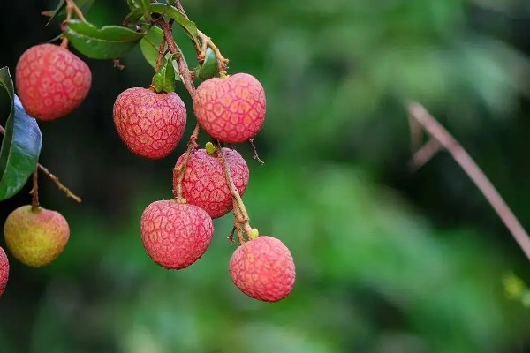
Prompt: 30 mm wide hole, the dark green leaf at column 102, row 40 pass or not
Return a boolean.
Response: True

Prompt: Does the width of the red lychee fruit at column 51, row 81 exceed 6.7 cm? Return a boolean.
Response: False

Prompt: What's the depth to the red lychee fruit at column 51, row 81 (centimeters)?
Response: 53.8 cm

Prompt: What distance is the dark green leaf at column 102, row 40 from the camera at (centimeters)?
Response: 54.7 cm

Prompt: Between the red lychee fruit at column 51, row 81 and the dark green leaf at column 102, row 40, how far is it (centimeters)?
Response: 3.0 cm

